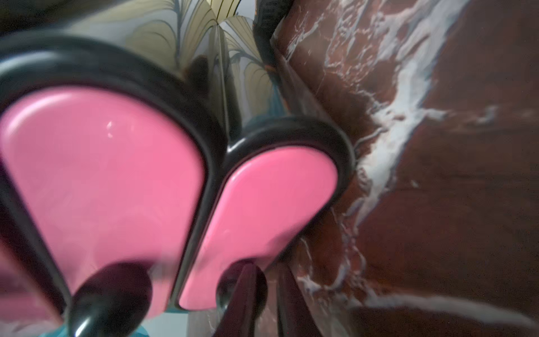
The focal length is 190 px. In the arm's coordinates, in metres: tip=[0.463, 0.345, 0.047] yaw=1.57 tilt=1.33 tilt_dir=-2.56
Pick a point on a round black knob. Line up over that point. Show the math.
Round black knob: at (107, 310)
Where the gripper would land: (311, 274)
Gap right in the picture ≈ -0.010 m
Gap up in the picture ≈ -0.012 m
Picture right, in the arm's axes = (cos(yaw), sin(yaw)) = (cos(1.57), sin(1.57)) = (0.001, 1.000)
Picture up, in the arm's axes = (-sin(yaw), cos(yaw)) = (-1.000, 0.001)
Move = gap right × picture right + gap up × picture up = -0.010 × (0.001, 1.000) + (-0.012) × (-1.000, 0.001) = (0.012, -0.010) m
Target = tip + move = (0.463, 0.345) + (0.012, -0.010) = (0.475, 0.335) m
Length of the move = √(0.012² + (-0.010)²) = 0.016 m
Lined up already (within 0.02 m)? 0.016 < 0.02, so yes
